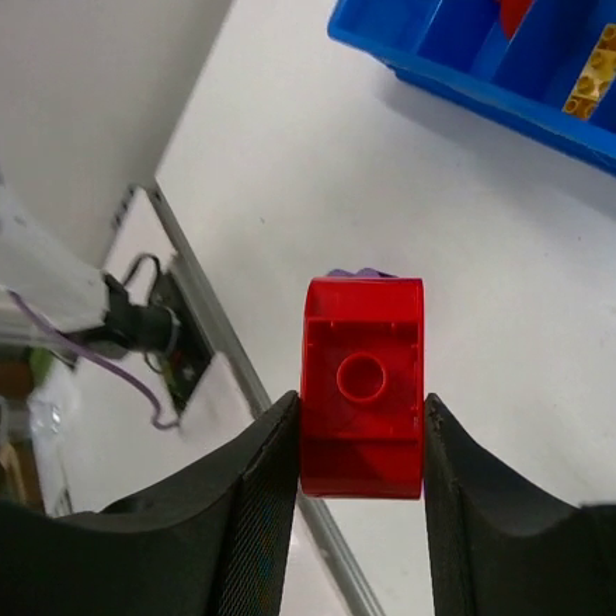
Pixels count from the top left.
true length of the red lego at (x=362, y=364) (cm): 6
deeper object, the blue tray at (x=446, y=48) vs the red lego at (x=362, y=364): blue tray
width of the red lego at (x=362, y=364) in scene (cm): 3
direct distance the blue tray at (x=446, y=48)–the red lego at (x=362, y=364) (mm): 368
